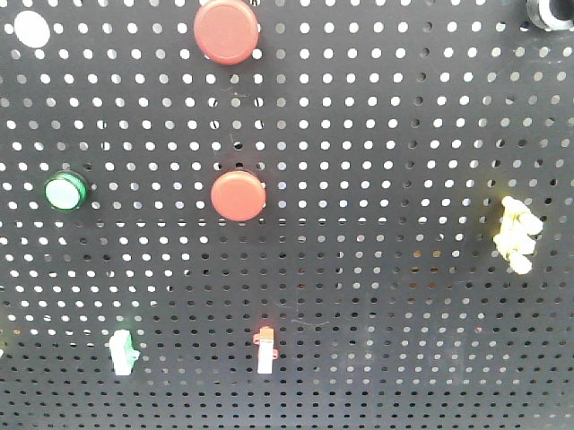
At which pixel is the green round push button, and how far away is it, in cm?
(65, 191), 32.2 cm
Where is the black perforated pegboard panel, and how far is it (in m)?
(229, 214), 0.319 m
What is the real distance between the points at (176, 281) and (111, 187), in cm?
9.4
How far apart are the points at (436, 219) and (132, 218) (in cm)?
23.9
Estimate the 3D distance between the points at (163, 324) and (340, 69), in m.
0.26
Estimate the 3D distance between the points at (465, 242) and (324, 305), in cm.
12.9
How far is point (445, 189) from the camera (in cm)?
33.8
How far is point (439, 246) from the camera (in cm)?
36.1
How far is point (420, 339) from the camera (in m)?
0.40
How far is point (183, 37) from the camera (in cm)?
28.9
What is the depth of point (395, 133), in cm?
31.6
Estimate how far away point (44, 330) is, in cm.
39.6
